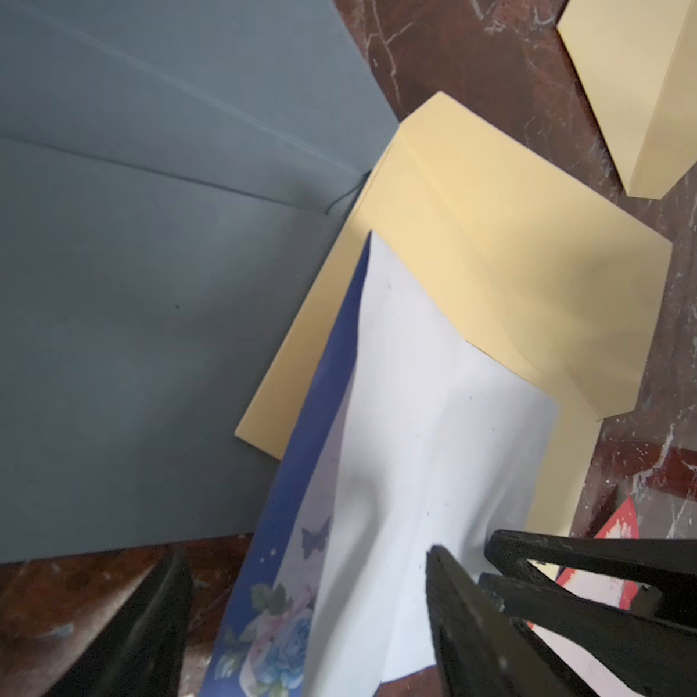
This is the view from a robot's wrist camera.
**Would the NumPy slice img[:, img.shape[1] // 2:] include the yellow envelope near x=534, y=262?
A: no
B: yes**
B

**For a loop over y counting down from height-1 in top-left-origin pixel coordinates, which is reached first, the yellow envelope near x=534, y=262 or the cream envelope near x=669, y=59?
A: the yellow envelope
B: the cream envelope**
A

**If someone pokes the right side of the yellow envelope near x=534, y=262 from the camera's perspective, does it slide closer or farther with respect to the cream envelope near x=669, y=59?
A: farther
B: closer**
A

